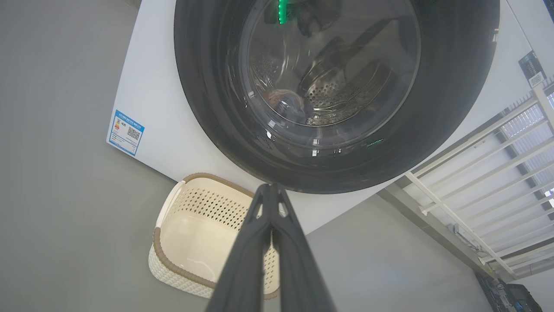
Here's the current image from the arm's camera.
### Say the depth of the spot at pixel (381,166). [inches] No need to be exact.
It's 16 inches away.

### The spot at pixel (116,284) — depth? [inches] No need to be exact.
About 14 inches from the camera.

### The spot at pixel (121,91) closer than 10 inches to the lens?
No

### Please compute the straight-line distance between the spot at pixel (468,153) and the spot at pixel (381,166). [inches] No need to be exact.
My estimate is 48 inches.

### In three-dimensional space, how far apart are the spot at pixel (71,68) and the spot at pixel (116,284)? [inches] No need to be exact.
Best guess: 24 inches.

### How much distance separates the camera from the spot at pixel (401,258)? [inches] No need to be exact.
41 inches, roughly.

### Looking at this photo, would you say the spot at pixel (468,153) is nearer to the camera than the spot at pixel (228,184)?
No

